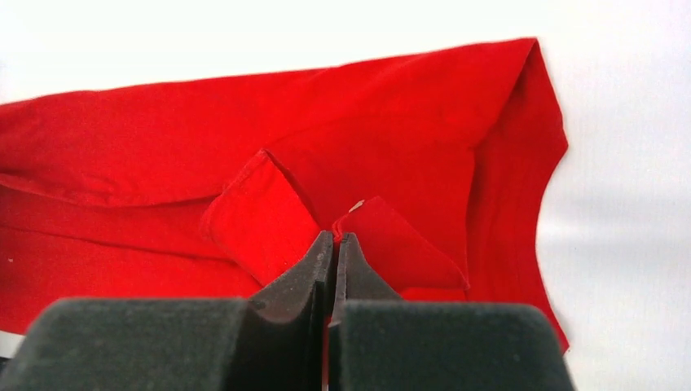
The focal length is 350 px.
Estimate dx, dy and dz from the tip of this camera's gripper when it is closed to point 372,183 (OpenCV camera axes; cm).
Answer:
(2.3, -2.7, 14.0)

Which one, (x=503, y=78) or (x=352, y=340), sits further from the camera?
(x=503, y=78)

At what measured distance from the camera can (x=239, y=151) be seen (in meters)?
0.311

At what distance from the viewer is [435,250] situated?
0.154 metres

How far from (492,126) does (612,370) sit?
201 millimetres

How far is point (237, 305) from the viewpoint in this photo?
1.31 inches

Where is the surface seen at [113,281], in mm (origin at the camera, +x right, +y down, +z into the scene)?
(-228, 84, 336)

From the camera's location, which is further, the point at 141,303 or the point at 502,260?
the point at 502,260

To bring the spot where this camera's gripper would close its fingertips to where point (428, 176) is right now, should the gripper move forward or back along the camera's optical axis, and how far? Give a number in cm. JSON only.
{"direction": "forward", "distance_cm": 13.1}

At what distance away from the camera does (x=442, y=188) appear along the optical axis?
0.278 metres

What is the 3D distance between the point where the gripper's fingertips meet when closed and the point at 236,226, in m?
0.058

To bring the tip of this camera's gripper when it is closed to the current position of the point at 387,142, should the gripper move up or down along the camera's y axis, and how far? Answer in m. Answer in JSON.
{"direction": "up", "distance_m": 0.060}

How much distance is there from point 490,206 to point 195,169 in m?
0.255

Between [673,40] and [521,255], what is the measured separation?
0.186m

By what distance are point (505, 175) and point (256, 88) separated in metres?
0.219

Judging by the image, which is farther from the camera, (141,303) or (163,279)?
(163,279)

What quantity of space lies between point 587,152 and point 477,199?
3.41 inches

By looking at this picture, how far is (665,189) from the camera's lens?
25.0cm

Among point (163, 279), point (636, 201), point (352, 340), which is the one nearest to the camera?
point (352, 340)

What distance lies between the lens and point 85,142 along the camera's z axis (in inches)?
13.39

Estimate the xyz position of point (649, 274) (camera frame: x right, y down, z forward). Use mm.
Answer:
(215, 58, 253)

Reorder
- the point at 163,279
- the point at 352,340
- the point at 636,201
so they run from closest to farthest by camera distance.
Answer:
the point at 352,340 → the point at 636,201 → the point at 163,279

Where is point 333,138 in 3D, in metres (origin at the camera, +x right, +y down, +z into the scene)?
(-0.015, -0.046, 0.292)

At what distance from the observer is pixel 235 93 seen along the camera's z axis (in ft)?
1.019

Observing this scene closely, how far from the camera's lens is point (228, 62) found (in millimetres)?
312

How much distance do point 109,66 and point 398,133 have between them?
0.284 metres

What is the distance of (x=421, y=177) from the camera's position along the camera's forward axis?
0.923ft
